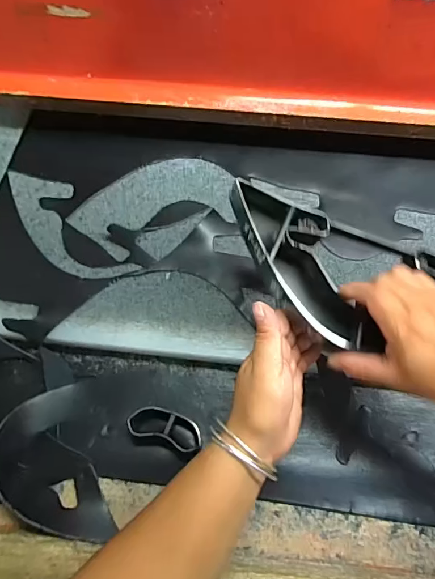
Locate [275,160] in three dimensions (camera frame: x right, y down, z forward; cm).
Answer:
(7.8, -16.9, 57.5)

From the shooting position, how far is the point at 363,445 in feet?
1.525

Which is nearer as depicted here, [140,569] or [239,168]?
[140,569]

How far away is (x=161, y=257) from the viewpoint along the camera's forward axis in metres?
0.530

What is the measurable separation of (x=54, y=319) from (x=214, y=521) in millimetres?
302

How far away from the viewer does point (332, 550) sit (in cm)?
41.9

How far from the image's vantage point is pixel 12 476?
45.1 cm

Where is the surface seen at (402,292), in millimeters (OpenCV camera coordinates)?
(150, 3, 340)

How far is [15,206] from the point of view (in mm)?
565

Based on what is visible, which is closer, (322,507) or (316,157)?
(322,507)

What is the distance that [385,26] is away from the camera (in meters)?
0.413

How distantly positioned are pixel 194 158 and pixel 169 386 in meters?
0.292

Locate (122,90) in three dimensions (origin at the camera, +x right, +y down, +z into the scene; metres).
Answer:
(-0.109, -0.232, 0.531)

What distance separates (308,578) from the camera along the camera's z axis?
389 mm

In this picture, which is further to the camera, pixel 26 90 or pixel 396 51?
pixel 26 90

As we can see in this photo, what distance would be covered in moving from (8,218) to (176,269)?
220 millimetres

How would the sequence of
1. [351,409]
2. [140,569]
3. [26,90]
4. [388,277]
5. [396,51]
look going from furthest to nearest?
[26,90] > [351,409] > [396,51] > [388,277] > [140,569]

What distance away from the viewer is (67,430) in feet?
1.627

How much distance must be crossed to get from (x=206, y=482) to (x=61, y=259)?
0.330 metres

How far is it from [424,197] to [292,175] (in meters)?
0.167

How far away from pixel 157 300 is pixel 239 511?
256 millimetres

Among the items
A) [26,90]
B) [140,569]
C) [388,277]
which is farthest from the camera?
[26,90]

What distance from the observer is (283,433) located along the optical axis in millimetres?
341
